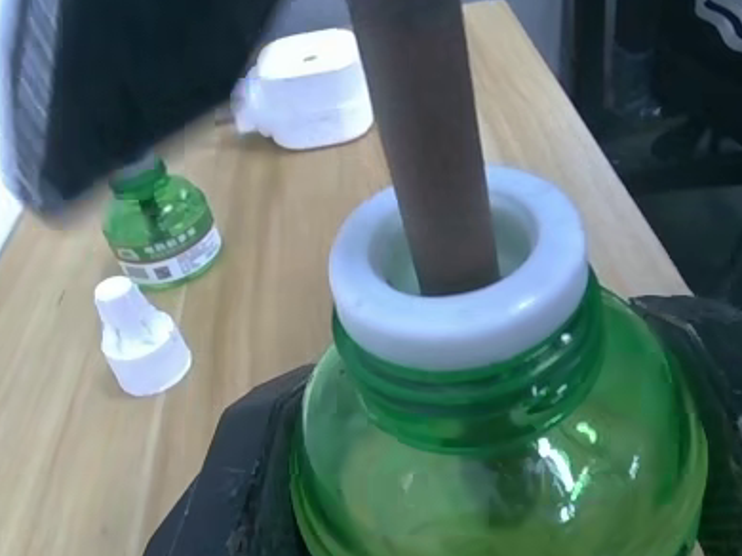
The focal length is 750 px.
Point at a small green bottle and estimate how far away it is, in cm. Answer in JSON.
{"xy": [164, 237], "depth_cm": 29.5}
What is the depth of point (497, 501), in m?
0.07
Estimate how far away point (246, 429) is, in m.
0.08
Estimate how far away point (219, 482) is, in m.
0.07
